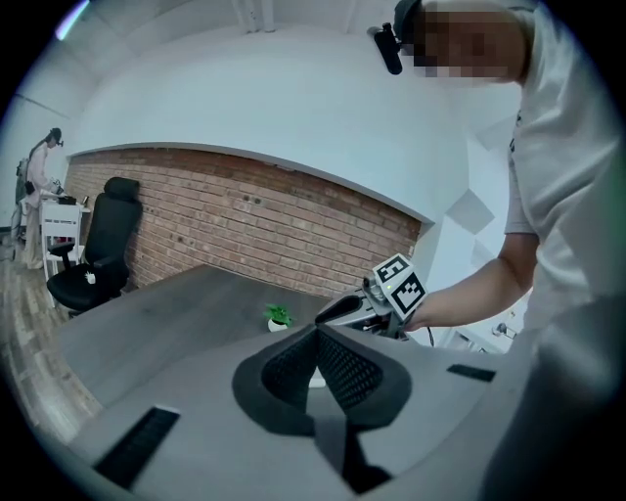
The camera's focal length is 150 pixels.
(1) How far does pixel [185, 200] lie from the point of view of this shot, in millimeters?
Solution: 748
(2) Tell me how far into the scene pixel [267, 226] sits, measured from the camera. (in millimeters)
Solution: 815
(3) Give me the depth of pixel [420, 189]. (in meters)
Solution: 0.729
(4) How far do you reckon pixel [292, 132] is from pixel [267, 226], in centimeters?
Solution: 52.7
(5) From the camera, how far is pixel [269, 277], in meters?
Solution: 0.846
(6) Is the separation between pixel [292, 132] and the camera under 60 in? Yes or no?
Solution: Yes
